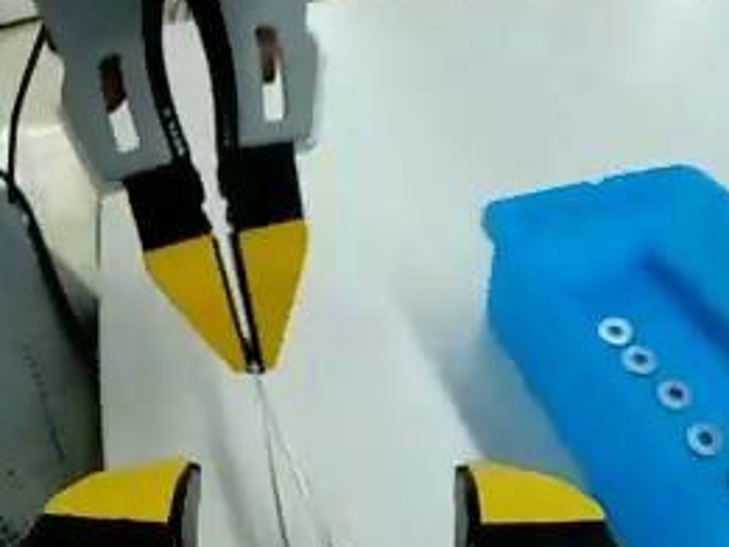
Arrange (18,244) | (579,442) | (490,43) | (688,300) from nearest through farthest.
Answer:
(579,442) < (18,244) < (688,300) < (490,43)

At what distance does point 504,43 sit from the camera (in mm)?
542

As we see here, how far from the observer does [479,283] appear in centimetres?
27.1

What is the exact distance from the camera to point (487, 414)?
0.704 ft

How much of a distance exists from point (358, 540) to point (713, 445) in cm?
13.2

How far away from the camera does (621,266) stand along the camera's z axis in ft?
0.862

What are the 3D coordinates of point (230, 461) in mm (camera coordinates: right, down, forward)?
(-46, 68, 199)

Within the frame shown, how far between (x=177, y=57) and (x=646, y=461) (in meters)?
0.539

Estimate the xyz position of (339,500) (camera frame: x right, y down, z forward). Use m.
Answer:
(-0.007, 0.077, 0.188)

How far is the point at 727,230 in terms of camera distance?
0.745 ft

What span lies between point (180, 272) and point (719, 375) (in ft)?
0.700

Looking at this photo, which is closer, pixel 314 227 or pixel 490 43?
pixel 314 227

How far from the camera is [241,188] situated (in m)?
0.161

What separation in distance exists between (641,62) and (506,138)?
0.784 ft

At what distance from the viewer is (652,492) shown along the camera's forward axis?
0.487 ft

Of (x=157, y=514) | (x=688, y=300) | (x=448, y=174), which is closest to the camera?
(x=157, y=514)

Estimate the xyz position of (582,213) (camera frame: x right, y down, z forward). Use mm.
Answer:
(94, -23, 241)

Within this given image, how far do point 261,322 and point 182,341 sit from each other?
8.6 centimetres

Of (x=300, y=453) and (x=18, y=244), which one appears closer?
(x=300, y=453)

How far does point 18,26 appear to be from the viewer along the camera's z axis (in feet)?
11.369

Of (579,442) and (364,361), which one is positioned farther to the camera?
(364,361)

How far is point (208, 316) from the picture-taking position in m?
0.167

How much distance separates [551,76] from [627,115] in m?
0.087
